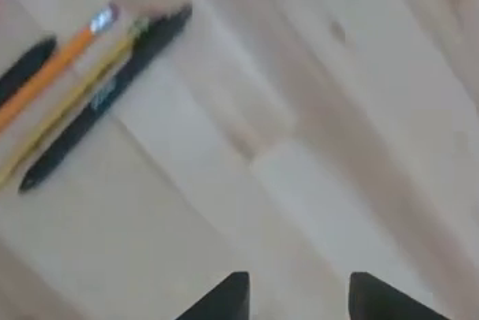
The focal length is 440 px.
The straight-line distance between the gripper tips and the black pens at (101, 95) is 19.6 cm.
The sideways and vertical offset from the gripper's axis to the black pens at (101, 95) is 10.2 cm left and 3.0 cm up.
